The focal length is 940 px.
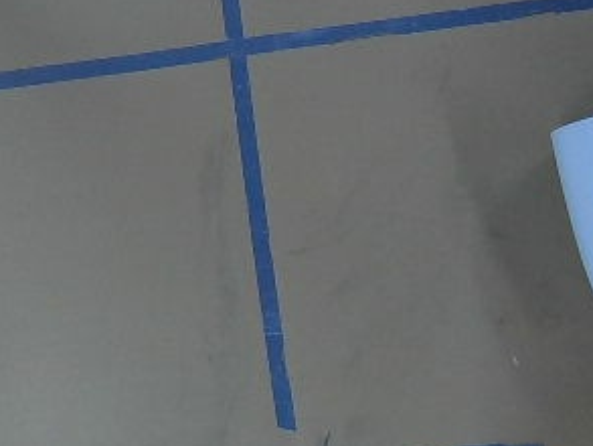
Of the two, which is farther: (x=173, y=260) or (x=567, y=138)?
(x=173, y=260)

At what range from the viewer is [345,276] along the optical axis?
20.37 inches

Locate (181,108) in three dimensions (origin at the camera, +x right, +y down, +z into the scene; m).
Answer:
(-0.064, -0.063, 0.531)

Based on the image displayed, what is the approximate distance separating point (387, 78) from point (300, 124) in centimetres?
5.6

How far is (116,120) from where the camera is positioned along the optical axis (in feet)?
1.734

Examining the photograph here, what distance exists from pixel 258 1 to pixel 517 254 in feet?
0.665

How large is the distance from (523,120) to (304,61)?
0.126m

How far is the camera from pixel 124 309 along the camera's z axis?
512 mm

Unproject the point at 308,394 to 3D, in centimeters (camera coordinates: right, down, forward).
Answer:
(0.7, 9.3, 50.6)

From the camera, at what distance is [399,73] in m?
0.537

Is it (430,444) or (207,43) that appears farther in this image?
(207,43)

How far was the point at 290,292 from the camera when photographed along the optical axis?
0.515 m

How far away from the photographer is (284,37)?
0.538 meters

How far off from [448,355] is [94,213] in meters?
0.210

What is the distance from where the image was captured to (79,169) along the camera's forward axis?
0.524 meters

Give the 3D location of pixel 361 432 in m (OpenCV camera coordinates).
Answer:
(0.035, 0.114, 0.504)

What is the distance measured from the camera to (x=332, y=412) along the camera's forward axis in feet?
1.657

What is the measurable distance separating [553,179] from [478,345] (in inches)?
4.02

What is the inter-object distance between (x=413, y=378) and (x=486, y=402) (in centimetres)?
4.2

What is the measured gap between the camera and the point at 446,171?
52.9 centimetres
